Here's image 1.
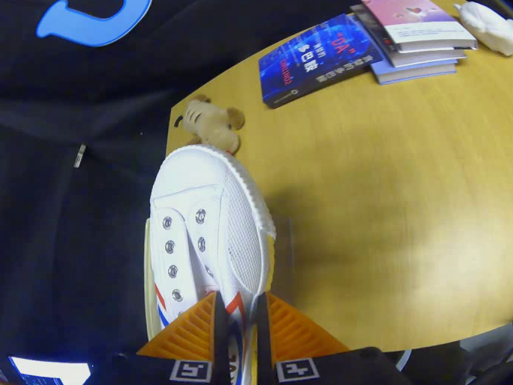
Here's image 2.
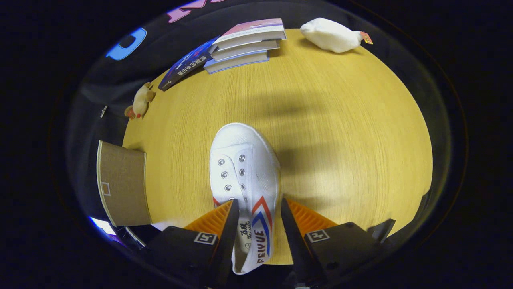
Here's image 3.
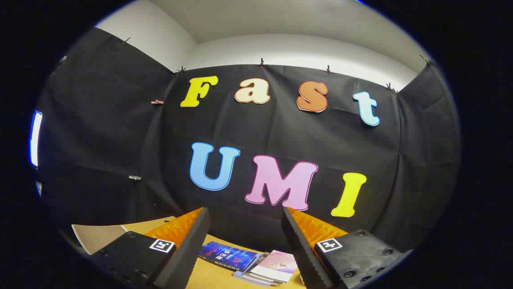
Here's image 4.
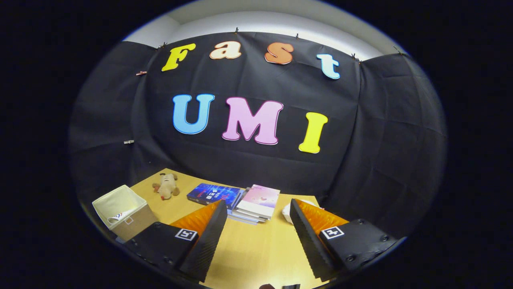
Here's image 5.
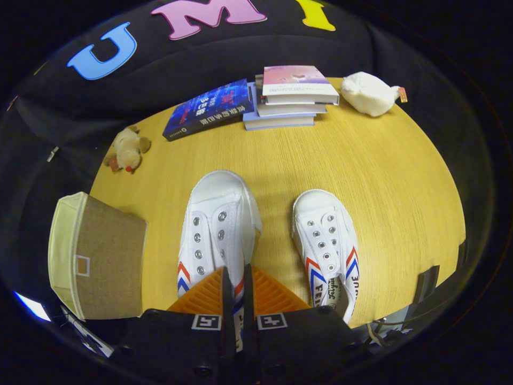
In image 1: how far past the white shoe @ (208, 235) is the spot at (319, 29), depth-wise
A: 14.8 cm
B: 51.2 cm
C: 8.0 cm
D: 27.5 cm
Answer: D
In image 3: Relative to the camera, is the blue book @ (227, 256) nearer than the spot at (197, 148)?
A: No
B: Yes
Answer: B
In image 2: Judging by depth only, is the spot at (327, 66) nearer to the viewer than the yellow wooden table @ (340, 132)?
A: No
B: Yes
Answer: A
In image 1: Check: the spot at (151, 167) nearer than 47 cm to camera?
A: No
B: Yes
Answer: A
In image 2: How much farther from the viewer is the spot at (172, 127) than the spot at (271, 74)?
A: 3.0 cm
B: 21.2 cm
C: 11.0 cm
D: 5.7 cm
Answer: D
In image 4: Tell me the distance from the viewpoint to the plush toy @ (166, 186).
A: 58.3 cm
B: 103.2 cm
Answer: A
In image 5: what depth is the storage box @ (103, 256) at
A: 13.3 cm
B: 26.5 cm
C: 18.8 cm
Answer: C
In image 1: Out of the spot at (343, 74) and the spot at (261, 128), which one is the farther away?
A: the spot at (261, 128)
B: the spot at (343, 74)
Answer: A
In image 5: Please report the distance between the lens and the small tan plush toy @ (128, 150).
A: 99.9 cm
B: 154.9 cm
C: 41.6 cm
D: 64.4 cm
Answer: C
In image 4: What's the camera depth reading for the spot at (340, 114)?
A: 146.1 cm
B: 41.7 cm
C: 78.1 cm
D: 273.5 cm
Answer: C
